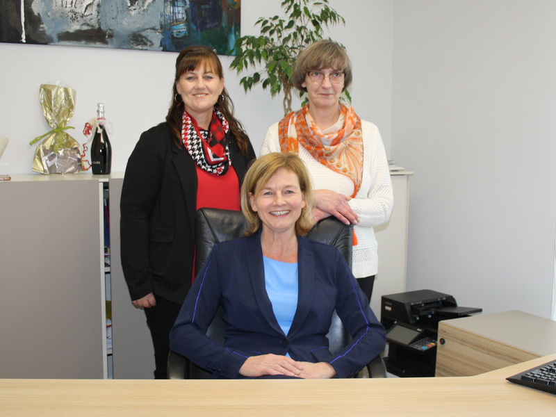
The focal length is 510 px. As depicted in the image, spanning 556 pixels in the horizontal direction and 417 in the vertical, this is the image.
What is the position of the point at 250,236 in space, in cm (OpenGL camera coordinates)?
(-9, -9, -168)

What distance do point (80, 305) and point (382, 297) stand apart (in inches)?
61.7

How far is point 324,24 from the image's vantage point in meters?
3.40

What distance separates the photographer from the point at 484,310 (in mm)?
2879

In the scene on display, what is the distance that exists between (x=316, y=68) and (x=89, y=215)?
4.20ft

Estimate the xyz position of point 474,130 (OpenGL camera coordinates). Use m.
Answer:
(1.14, 0.46, -2.96)

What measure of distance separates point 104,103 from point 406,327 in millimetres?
2074

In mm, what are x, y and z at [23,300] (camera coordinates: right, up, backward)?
(-1158, -420, -2318)

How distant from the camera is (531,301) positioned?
2.61 metres

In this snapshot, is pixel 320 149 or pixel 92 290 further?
pixel 92 290

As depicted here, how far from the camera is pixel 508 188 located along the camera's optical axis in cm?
275

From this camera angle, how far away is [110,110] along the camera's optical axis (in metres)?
2.94

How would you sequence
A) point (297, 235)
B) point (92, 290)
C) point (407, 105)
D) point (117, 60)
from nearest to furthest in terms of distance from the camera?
point (297, 235)
point (92, 290)
point (117, 60)
point (407, 105)

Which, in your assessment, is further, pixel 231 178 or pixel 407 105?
pixel 407 105

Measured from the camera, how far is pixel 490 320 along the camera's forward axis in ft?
7.64

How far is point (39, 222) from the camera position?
92.0 inches

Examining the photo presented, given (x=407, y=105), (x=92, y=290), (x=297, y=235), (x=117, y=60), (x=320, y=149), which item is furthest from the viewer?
(x=407, y=105)

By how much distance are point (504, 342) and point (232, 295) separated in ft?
3.91

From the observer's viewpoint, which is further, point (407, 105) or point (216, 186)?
point (407, 105)

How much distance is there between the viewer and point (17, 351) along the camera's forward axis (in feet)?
7.57

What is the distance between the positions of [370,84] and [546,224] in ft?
5.27

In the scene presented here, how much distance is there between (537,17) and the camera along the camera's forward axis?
8.45ft

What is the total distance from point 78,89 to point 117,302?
1.23 meters
